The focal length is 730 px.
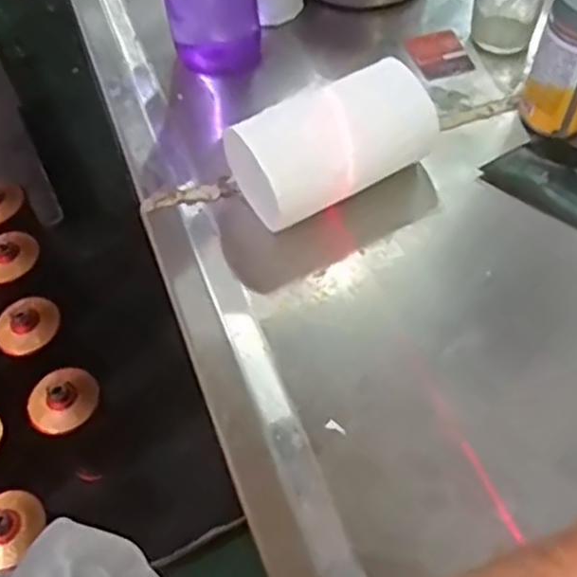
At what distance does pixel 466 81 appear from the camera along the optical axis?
573 mm

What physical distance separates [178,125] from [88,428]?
1.880 ft

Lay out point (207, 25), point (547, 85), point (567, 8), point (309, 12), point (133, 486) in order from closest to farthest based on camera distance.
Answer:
point (567, 8), point (547, 85), point (207, 25), point (309, 12), point (133, 486)

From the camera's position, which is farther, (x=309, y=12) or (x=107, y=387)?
(x=107, y=387)

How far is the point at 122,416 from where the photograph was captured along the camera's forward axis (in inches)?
40.26

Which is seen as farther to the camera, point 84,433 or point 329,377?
point 84,433

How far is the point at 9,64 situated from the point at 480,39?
4.930ft

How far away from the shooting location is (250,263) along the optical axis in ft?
1.544

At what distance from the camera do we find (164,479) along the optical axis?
3.337 ft

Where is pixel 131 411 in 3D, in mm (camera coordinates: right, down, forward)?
(-219, 172, 1025)

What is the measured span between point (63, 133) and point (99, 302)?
2.165 ft

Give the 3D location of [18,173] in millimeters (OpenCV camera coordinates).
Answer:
(-484, -206, 1317)

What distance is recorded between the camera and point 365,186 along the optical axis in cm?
48.9

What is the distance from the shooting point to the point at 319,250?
49.6cm

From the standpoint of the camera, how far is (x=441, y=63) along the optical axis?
58.0 centimetres

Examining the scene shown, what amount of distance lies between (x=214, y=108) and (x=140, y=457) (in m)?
0.593

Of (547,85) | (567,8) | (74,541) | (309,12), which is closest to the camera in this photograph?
(74,541)

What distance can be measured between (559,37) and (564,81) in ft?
0.096

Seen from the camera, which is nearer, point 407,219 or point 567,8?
point 567,8

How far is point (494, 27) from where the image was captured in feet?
1.908

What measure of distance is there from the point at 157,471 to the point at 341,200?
64.9cm

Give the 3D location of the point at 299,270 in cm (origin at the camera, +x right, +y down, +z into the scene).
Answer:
(0.8, -1.2, 49.4)

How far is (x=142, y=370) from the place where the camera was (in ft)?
3.376
